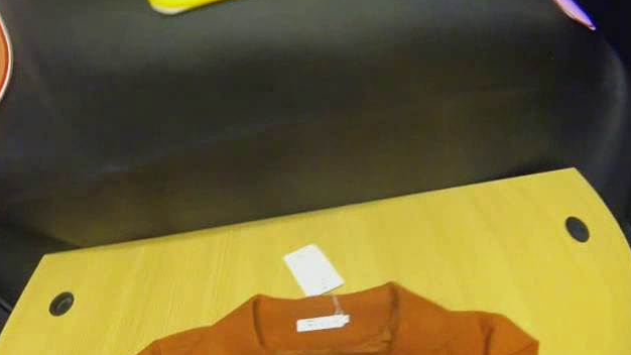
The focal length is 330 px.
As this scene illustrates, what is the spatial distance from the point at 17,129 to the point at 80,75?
12.7cm

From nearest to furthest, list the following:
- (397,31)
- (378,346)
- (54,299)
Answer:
(378,346) → (397,31) → (54,299)

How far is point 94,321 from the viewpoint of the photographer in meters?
0.336

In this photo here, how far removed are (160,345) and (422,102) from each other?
1.525ft

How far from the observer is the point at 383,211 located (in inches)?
18.73

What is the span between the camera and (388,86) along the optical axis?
36.9 centimetres

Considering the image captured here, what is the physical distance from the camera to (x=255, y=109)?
0.360m

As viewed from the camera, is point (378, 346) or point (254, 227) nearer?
point (378, 346)

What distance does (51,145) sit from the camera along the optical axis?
311 mm

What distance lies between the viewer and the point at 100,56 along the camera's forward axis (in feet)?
0.912

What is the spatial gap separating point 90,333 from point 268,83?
1.461ft

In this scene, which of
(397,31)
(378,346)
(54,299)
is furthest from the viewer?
(54,299)

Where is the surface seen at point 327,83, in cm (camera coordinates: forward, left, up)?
(35.6, -2.1, 11.9)

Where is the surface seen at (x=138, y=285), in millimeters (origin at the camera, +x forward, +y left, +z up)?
(393, 251, -178)

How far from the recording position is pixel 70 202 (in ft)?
1.223

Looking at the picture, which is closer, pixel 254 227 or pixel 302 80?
pixel 302 80

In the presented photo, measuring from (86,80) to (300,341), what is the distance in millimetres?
408

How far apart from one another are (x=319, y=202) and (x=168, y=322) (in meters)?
0.281

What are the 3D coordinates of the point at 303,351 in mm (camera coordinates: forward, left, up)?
(292, -2, -198)

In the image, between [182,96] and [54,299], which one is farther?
[54,299]

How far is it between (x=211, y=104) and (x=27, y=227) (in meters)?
0.400

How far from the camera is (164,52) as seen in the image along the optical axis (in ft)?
0.975

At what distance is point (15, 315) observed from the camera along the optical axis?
339 mm
